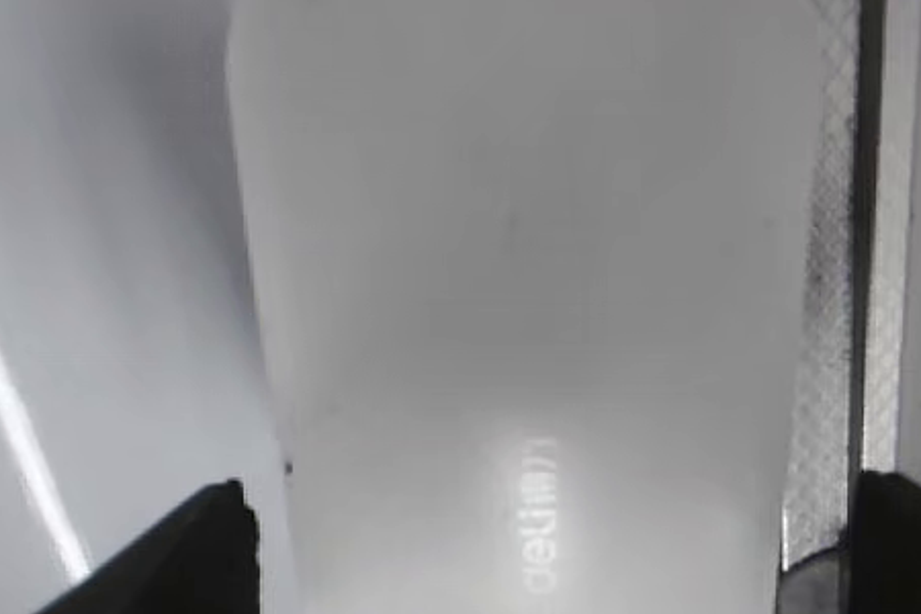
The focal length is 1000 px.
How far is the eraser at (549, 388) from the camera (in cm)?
11.8
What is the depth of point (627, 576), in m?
0.129
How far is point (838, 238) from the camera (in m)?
0.141
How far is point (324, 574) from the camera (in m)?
0.128
